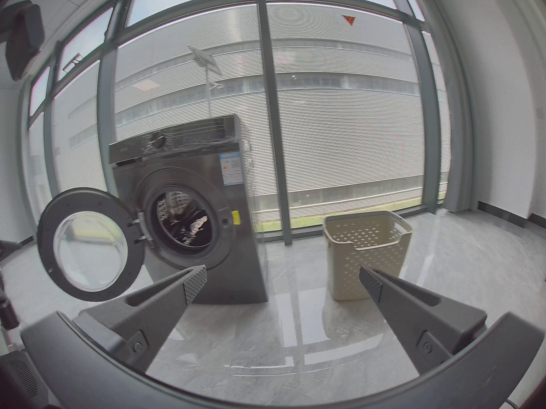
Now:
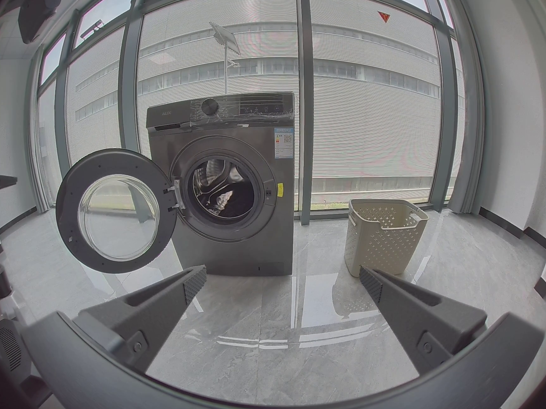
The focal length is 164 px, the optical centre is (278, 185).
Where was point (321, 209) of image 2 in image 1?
[306, 225]
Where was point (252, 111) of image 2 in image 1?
[195, 140]
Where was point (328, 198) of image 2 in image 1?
[312, 213]
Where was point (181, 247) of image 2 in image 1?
[154, 276]
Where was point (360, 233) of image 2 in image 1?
[334, 256]
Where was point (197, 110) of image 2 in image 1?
[147, 144]
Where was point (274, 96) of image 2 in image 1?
[216, 121]
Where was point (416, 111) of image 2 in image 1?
[396, 111]
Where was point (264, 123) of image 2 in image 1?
[208, 150]
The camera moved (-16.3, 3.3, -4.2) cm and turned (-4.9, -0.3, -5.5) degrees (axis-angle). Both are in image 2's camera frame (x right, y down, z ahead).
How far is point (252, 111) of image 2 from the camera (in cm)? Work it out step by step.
Match in image 1: (195, 140)
Lens distortion: too large to triangulate
Depth ≈ 52.5 cm
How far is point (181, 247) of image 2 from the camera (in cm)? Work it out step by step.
Match in image 1: (154, 276)
Lens distortion: too large to triangulate
Depth ≈ 70.2 cm
